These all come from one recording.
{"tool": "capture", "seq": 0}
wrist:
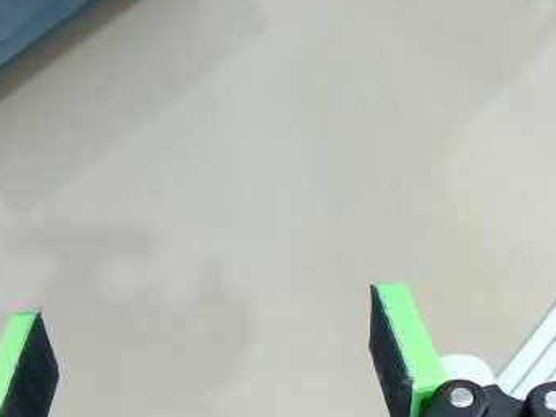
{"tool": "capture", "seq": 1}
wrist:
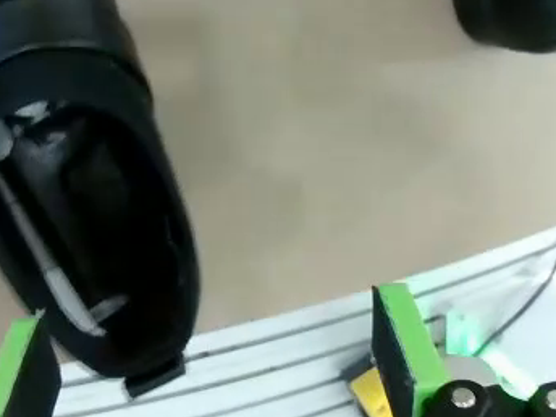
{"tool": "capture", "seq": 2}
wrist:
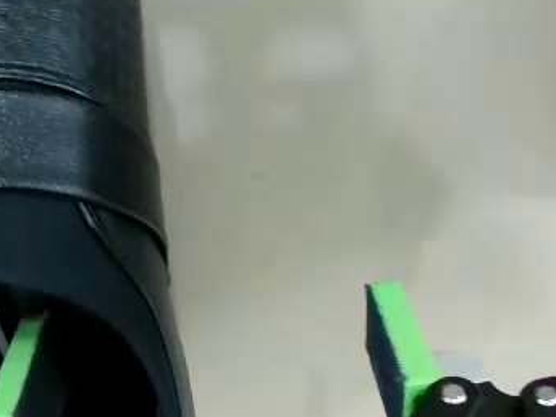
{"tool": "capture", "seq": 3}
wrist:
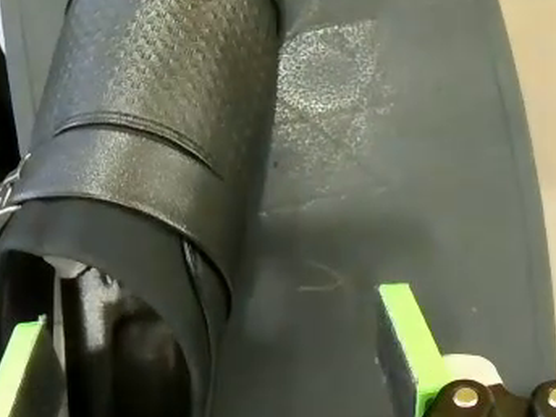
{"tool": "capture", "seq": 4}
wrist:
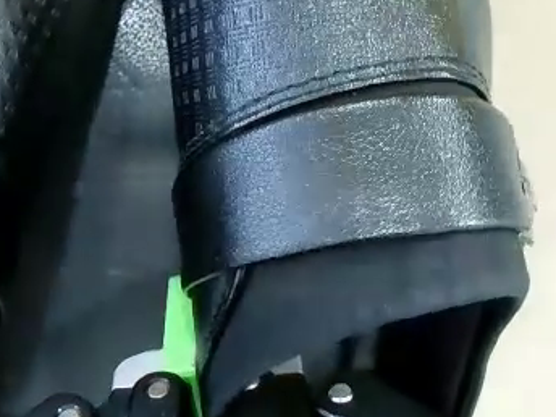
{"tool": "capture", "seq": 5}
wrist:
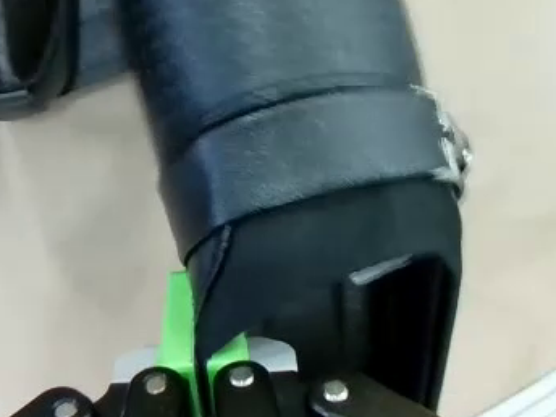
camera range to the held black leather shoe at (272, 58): 12.0 centimeters
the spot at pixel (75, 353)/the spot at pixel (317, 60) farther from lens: the spot at pixel (75, 353)
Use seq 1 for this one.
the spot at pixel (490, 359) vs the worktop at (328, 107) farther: the spot at pixel (490, 359)
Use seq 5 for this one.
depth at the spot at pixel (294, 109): 11.8 centimeters
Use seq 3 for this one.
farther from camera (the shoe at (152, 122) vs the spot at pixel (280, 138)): the spot at pixel (280, 138)
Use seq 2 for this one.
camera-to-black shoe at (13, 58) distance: 11.5 centimeters
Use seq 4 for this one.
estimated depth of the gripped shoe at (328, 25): 9.6 centimeters
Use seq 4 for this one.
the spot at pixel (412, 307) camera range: 8.8 centimeters
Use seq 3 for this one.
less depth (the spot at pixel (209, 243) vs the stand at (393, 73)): the spot at pixel (209, 243)
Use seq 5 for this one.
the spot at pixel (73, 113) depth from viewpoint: 41.3 centimeters
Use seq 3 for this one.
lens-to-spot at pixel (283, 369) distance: 23.7 centimeters
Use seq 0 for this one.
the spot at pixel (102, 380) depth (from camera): 35.1 centimeters
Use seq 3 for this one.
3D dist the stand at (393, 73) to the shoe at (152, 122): 11.5 centimeters
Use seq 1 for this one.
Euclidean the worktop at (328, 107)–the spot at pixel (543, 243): 37.4 centimeters
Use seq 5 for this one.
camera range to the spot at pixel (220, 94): 12.3 centimeters
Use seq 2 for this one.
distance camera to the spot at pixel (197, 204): 21.1 centimeters
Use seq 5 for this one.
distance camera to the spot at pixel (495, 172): 48.8 centimeters
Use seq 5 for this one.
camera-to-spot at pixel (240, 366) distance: 11.4 centimeters
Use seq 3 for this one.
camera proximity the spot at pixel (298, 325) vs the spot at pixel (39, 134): the spot at pixel (39, 134)
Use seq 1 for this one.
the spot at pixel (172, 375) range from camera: 19.6 centimeters
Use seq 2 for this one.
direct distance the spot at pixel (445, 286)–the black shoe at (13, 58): 19.3 centimeters
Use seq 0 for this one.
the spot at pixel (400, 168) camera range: 41.4 centimeters
